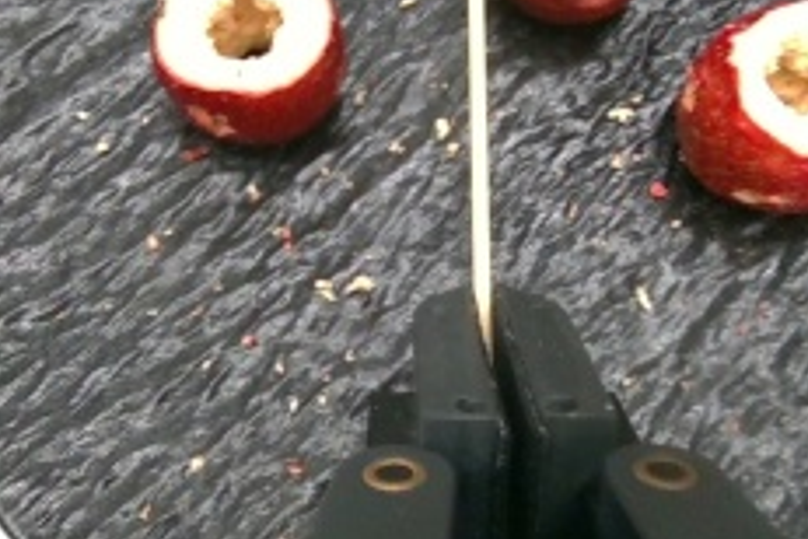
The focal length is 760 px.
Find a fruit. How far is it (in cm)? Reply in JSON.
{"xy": [795, 96], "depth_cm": 11.0}
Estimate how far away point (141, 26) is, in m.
0.129
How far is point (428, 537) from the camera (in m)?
0.063
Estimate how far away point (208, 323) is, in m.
0.117
